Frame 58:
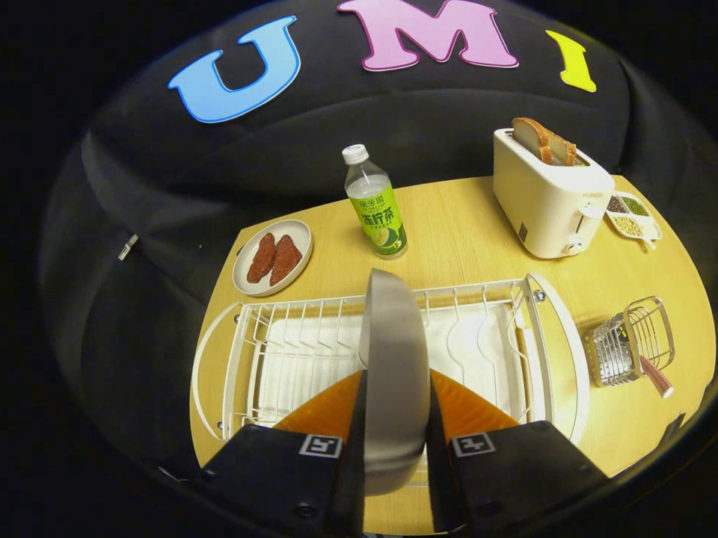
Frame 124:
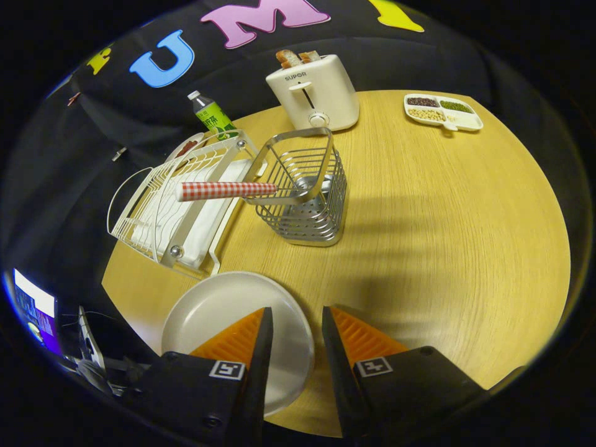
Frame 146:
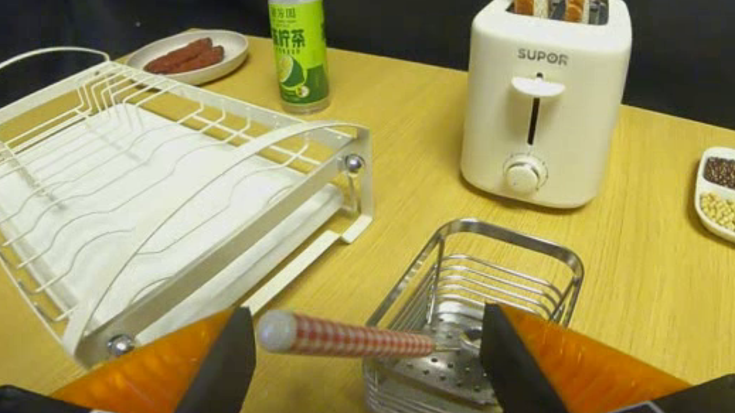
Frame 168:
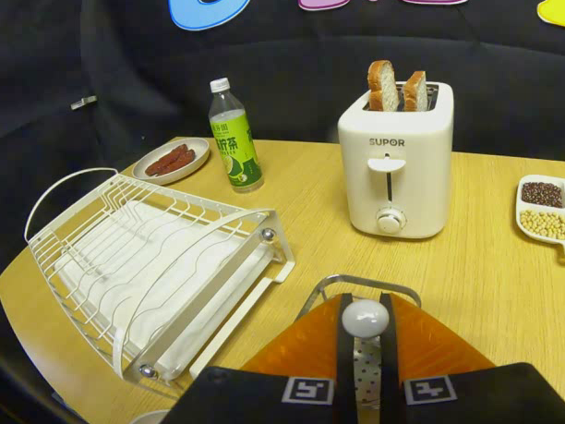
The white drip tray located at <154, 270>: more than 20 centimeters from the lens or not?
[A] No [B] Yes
B
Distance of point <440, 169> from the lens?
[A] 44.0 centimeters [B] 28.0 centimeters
B
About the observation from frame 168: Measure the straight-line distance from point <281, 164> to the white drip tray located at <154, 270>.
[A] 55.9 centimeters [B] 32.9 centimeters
B
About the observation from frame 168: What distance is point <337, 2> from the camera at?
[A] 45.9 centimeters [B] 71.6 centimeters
A
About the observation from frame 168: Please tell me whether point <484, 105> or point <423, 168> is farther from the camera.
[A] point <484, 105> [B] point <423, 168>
A
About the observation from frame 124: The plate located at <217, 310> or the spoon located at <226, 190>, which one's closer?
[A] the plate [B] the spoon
B
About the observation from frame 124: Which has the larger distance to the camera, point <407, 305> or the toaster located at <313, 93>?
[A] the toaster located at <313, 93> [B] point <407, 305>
A
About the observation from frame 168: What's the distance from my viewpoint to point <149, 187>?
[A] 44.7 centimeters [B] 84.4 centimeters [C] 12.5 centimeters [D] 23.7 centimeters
A
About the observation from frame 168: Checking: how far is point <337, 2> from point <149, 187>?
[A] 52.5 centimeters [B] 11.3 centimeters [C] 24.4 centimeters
A
